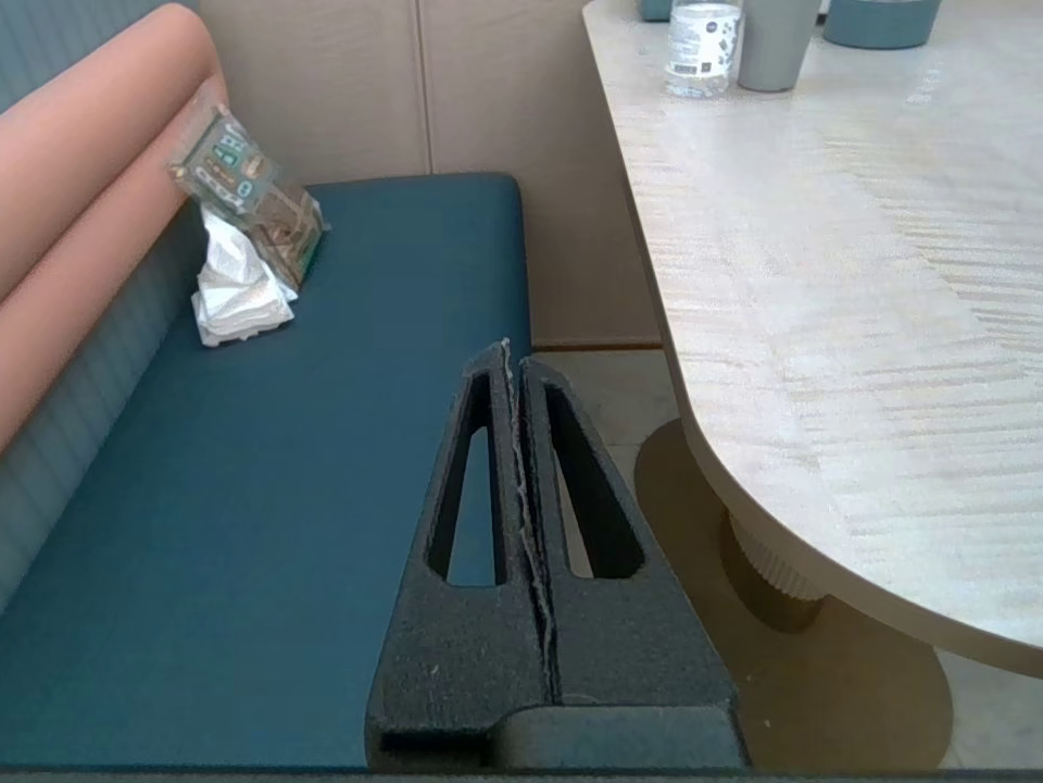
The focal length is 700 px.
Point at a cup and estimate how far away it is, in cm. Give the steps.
Location: (777, 52)
Endpoints: (741, 42), (806, 47)
Apparent size = √((806 − 741)² + (47 − 42)²) = 65 px
True size ≈ 6.7 cm
Depth = focal length × true size / apparent size = 700 × 6.7 / 65 = 72.2 cm
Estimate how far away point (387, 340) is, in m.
1.015
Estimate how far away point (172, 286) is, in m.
1.097
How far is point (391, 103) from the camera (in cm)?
142.3
